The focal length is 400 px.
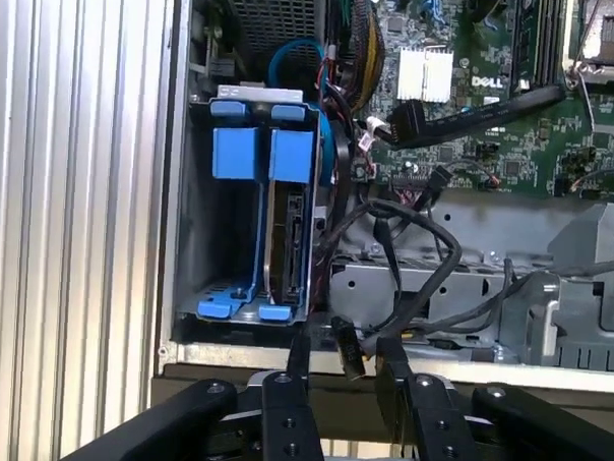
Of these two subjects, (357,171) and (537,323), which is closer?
(537,323)

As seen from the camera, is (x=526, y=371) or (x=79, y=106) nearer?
(x=526, y=371)

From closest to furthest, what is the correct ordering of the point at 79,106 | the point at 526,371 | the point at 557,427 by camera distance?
the point at 557,427 → the point at 526,371 → the point at 79,106

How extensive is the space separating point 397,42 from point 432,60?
33 millimetres

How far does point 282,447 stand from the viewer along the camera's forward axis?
0.269 feet

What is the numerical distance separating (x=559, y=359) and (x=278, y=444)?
25.3 centimetres

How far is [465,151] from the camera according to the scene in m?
0.336

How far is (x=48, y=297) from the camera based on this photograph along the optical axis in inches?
14.47

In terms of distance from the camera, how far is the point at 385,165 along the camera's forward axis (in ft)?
1.115

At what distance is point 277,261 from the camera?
0.215 metres

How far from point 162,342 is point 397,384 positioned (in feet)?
0.423

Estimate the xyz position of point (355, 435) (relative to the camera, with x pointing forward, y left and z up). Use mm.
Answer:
(200, -24, -102)

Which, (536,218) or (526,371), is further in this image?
(536,218)

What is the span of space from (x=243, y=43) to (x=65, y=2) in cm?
22.5

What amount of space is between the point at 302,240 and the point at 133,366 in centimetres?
25.2

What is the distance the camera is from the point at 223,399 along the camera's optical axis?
4.03 inches

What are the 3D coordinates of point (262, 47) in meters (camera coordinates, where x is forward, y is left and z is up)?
(0.272, 0.030, 0.124)

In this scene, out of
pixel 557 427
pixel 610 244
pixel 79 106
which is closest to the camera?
pixel 557 427

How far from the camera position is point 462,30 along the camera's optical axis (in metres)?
0.332

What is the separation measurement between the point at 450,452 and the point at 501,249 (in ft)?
1.010

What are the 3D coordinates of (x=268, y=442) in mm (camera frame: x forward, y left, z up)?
(84, 8, -44)

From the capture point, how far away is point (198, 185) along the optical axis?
0.235 meters

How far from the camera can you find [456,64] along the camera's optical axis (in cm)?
33.4
